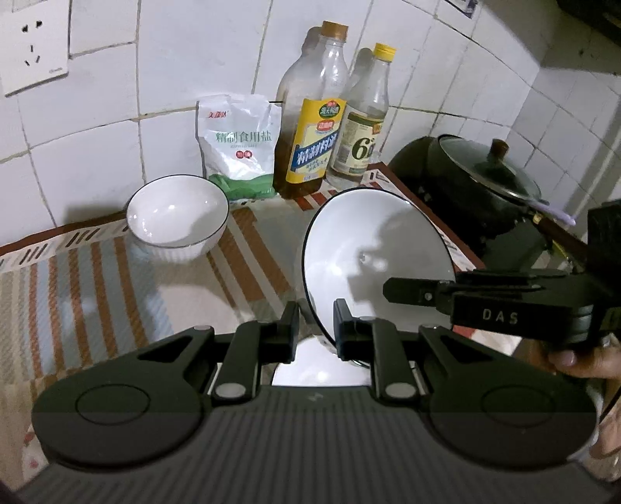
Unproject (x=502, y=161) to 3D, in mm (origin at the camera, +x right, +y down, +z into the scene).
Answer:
(389, -161, 485)

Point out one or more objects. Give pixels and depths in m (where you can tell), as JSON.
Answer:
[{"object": "glass lid", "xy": [489, 182]}, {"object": "salt bag", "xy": [241, 147], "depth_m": 0.355}]

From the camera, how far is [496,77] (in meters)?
0.589

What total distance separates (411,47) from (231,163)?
36.4 centimetres

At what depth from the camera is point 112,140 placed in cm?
26.8

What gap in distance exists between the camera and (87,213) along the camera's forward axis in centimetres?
30.6

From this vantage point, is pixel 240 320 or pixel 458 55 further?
pixel 458 55

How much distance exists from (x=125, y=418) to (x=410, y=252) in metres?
0.197

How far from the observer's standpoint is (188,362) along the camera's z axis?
6.8 cm

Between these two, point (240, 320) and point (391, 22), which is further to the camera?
point (391, 22)

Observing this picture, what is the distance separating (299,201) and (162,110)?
0.780 ft

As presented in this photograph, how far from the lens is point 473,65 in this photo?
50.8 centimetres

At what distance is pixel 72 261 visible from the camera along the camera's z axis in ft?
0.850

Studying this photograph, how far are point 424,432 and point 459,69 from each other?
684mm

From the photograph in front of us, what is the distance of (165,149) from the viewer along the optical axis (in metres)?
0.325

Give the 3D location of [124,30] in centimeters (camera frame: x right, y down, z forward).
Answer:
(-19.1, -21.2, 18.6)

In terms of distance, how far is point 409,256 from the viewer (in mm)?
204

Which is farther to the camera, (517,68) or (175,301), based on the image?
(517,68)
